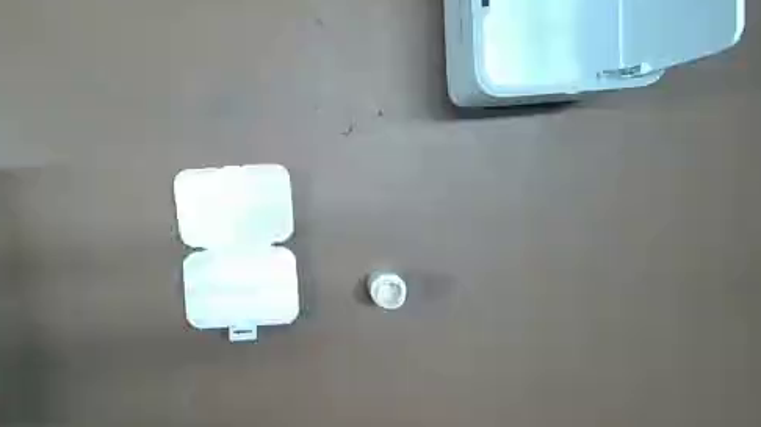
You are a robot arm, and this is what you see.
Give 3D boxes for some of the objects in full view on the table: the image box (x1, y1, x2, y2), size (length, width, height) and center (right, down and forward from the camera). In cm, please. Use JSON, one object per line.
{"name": "open white plastic case", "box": [174, 164, 299, 341], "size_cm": [16.2, 10.9, 2.4], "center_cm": [-13.6, 3.6, 57.5]}

